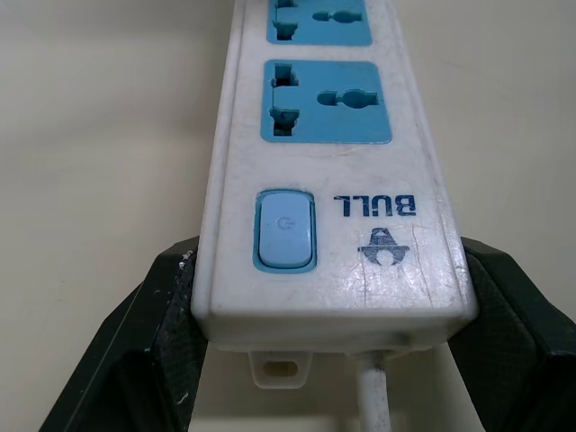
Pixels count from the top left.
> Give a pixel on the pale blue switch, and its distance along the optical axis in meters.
(285, 231), 0.075 m
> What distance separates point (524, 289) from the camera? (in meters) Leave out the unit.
0.066
